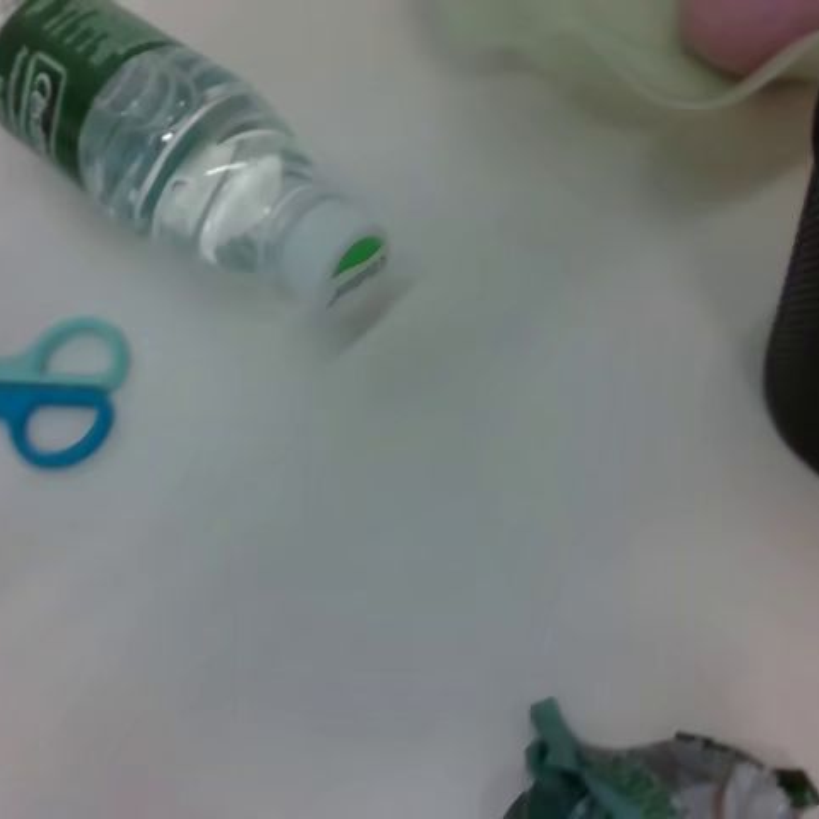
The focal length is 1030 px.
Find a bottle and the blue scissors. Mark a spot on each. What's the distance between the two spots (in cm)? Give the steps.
Bottle: at (171, 144), depth ≈ 31.9 cm
Blue scissors: at (9, 391), depth ≈ 35.0 cm
Difference across the image ≈ 9.7 cm
Depth difference = 35.0 − 31.9 = 3.1 cm
Total distance = √(difference across the image² + depth difference²) = √(9.7² + 3.1²) = 10.2 cm
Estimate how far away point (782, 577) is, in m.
0.276
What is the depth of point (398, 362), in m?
0.329
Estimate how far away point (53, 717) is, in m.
0.297
